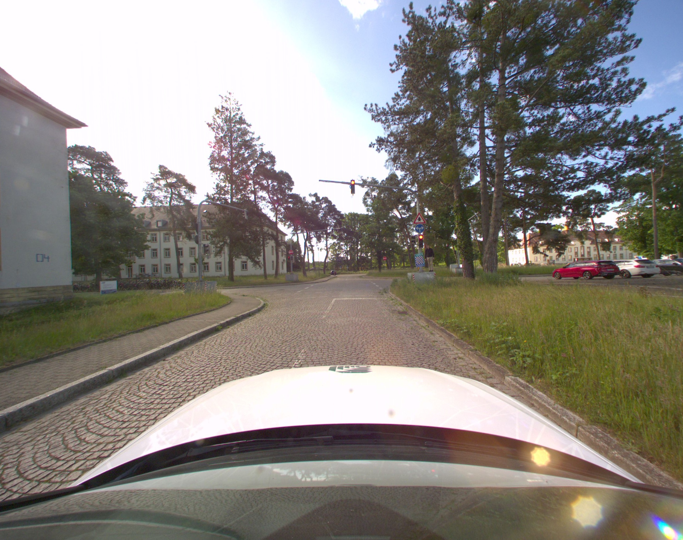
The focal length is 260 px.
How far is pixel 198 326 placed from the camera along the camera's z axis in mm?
7210

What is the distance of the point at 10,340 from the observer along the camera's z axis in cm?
514

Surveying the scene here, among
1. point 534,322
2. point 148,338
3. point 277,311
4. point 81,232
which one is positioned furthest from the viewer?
point 81,232

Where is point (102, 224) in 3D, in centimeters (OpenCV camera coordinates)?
(-2513, -449, 2630)

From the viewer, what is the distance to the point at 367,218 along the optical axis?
151ft

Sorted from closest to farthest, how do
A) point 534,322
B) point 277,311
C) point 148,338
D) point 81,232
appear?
point 534,322 < point 148,338 < point 277,311 < point 81,232

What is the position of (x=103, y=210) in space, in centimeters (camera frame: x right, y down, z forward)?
(-2634, -621, 2770)

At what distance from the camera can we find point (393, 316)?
8.22 m

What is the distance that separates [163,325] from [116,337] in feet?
4.53

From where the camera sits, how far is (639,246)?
254ft

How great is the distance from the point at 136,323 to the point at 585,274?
88.7 ft

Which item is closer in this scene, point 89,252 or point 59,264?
point 59,264

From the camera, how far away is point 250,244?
102 feet

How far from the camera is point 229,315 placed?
29.1 ft

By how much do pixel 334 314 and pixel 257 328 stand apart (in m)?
2.56

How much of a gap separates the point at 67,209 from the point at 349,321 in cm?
2175

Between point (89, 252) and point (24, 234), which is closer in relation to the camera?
point (24, 234)

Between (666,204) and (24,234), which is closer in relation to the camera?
(24,234)

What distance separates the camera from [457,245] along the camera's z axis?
1699cm

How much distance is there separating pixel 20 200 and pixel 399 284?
72.9ft

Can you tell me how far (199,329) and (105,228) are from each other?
29.9 meters

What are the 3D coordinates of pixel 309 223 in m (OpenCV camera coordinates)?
(-5.64, -6.71, 38.77)

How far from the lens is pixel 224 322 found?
25.7 ft
